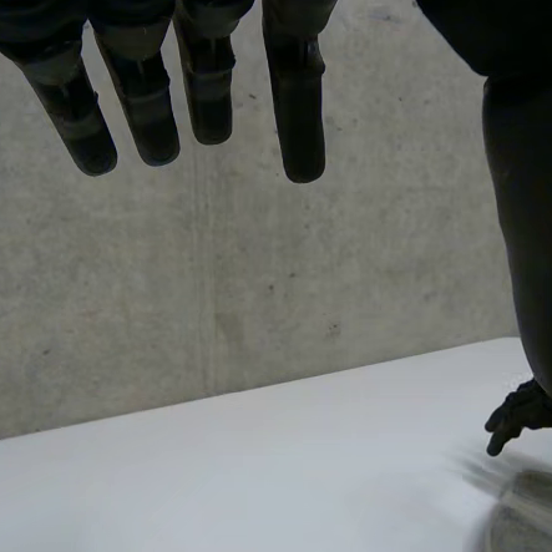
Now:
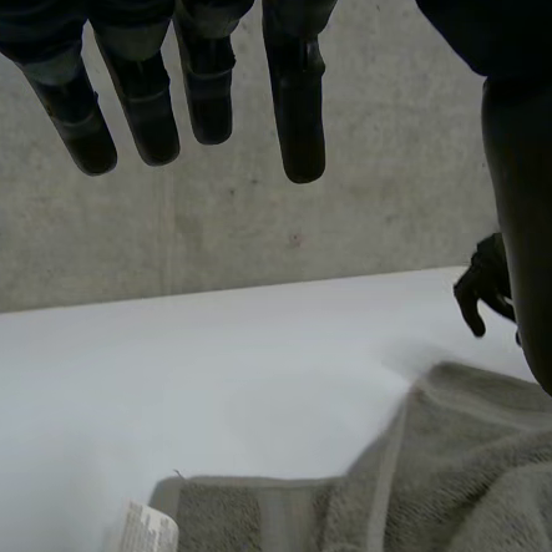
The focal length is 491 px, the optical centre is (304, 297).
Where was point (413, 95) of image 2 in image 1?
[440, 176]
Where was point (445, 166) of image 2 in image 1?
[478, 240]
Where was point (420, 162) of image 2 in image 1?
[453, 239]
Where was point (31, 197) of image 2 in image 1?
[78, 312]
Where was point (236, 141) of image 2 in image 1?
[271, 237]
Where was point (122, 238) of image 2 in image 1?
[166, 343]
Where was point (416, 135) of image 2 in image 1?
[447, 213]
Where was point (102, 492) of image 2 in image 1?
out of view
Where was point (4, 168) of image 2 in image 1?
[53, 288]
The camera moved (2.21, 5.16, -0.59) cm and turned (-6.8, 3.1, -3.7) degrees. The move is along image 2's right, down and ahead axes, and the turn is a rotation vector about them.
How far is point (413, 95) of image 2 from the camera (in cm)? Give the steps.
Same point in image 1: (440, 176)
Lens distortion: small
With the camera's turn undone = (440, 176) rotated by (6.8, -3.1, 3.7) degrees = (426, 123)
Disparity in y = 123 - 95 = 28 px
Pixels from centre = 123 - 297 = -174 px
Depth = (focal length · move down - pixels from centre · move ahead) / disparity = (491 · 5.16 - (-174) · (-0.59)) / 28 = (2533.56 - 102.66) / 28 = 2430.9 / 28 = 86.8 cm
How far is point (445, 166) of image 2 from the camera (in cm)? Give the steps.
Same point in image 1: (478, 240)
Lens distortion: small
With the camera's turn undone = (478, 240) rotated by (6.8, -3.1, 3.7) degrees = (457, 192)
Disparity in y = 192 - 166 = 26 px
Pixels from centre = 192 - 297 = -105 px
Depth = (focal length · move down - pixels from centre · move ahead) / disparity = (491 · 5.16 - (-105) · (-0.59)) / 26 = (2533.56 - 61.95) / 26 = 2471.61 / 26 = 95.1 cm
